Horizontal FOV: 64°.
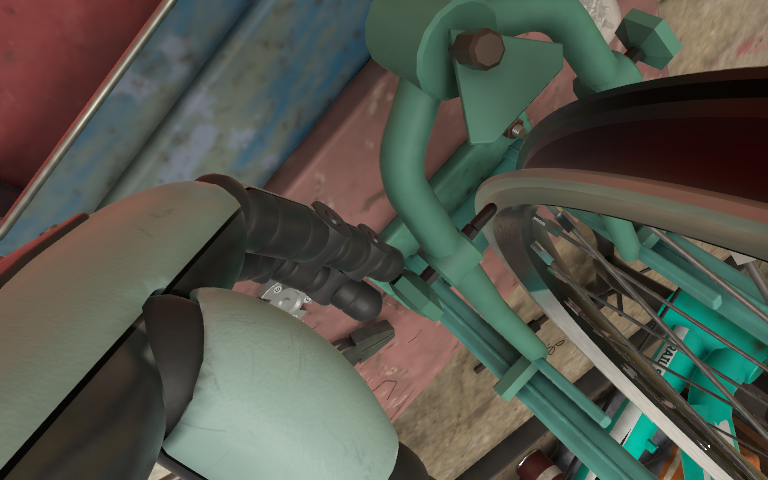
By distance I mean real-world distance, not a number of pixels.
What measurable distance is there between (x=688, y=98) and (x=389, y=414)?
1.518 ft

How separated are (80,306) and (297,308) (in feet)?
1.04

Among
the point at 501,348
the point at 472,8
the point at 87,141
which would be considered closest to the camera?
the point at 472,8

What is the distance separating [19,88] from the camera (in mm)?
330

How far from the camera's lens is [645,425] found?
60.3cm

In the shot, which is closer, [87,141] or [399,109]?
[399,109]

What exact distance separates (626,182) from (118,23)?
1.058 feet

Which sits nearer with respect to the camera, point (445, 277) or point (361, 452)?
point (361, 452)

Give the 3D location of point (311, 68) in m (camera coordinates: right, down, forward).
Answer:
(-0.039, -0.091, 0.326)

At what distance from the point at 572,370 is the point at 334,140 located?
0.85 metres

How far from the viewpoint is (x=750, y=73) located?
100mm

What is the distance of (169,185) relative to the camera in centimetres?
10.7

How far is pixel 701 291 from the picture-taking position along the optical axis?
0.30m

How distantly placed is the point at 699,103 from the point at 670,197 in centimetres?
3.1

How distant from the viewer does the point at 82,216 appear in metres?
0.09

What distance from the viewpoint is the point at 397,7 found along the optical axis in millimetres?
148

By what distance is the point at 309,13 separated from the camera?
30.8 cm

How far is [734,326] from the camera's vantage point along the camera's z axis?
2.057 feet

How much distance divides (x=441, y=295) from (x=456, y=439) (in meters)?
0.61

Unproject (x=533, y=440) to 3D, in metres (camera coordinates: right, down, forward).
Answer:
(0.253, 0.340, 1.036)

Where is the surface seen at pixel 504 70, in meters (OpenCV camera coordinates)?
(0.028, -0.039, 0.143)

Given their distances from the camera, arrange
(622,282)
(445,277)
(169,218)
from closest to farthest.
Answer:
(169,218)
(445,277)
(622,282)

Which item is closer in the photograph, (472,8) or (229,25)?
(472,8)
